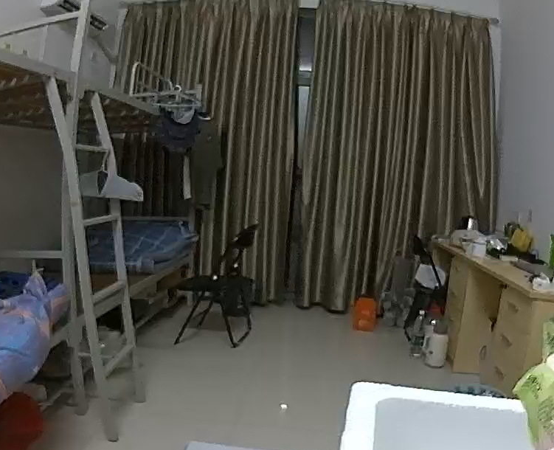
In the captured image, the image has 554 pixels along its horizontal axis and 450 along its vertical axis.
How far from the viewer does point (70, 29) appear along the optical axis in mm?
3167

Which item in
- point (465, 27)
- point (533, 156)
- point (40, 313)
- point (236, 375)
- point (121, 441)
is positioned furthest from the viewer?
point (465, 27)

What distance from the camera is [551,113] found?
2.65 metres

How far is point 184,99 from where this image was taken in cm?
315.6

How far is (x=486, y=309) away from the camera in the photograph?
2.46 metres

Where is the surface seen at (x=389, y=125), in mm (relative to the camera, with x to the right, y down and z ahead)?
(920, -872, 3703)

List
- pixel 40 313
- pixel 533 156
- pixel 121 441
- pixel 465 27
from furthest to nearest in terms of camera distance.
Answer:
pixel 465 27
pixel 533 156
pixel 121 441
pixel 40 313

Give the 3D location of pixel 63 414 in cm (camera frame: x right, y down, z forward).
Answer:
(-101.9, 82.4, 182.2)

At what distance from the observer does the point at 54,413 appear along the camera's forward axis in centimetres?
183.0

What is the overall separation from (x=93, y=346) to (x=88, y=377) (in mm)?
680

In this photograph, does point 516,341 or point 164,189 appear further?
point 164,189

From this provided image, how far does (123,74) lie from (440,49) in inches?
109.68

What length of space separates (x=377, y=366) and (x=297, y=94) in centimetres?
241.3

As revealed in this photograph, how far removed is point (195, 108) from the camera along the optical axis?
298.0 centimetres

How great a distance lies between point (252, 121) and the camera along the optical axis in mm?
3822

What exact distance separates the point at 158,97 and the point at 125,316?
1656mm

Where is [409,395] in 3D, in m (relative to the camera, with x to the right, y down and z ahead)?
(0.092, 0.115, 0.288)

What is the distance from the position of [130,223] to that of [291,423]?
7.542 feet

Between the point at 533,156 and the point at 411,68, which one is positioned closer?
the point at 533,156

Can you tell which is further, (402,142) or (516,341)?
(402,142)

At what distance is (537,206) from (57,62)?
3.62 meters

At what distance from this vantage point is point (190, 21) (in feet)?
12.51

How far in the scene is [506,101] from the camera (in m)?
3.47
